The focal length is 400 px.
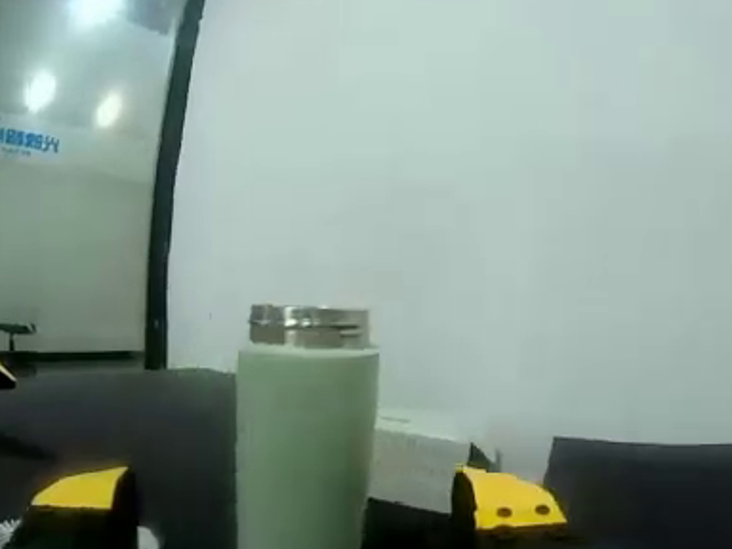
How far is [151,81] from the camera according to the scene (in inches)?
38.03

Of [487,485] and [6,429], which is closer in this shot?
[487,485]

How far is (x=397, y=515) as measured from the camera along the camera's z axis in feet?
0.904

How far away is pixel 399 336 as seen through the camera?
615 mm

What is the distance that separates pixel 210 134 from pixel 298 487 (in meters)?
0.990

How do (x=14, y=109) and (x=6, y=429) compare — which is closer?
(x=6, y=429)

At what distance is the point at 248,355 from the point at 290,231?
2.063 feet

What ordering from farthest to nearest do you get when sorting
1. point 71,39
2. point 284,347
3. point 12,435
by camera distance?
1. point 71,39
2. point 12,435
3. point 284,347

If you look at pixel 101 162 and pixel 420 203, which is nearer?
pixel 420 203

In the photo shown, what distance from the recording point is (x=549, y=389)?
479 millimetres

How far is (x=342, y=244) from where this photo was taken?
0.687 meters

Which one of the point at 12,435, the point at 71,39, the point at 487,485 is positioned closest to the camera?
the point at 487,485

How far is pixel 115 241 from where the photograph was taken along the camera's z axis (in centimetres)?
89.9

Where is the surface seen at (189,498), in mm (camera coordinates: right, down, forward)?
(-134, 180, 263)

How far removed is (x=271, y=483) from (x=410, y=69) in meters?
0.671

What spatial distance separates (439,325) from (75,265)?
33.48 inches

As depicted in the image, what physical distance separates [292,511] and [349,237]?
0.566m

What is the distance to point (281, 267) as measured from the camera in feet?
2.504

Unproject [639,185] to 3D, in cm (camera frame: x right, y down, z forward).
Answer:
(36.2, -11.5, 42.8)

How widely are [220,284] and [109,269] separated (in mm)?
329

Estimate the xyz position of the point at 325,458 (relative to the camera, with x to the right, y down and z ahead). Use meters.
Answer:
(-0.014, 0.070, 0.141)

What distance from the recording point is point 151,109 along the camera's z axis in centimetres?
97.5

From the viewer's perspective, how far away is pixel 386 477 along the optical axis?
0.297 meters
